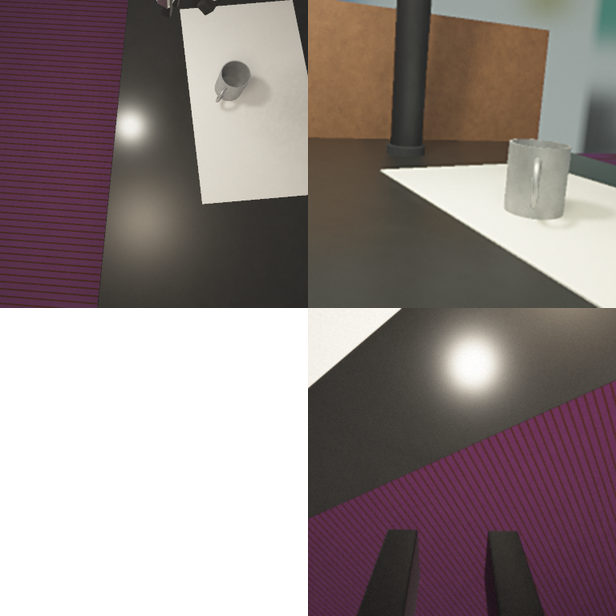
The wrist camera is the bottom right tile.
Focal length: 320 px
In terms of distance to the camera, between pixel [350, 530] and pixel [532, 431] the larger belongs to pixel [350, 530].
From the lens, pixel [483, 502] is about 1.47 m away.
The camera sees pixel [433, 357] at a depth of 0.42 m.
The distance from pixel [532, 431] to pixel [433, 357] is 0.93 m.
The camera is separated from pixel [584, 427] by 1.28 m.
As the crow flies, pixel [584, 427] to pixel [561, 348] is 0.94 m.
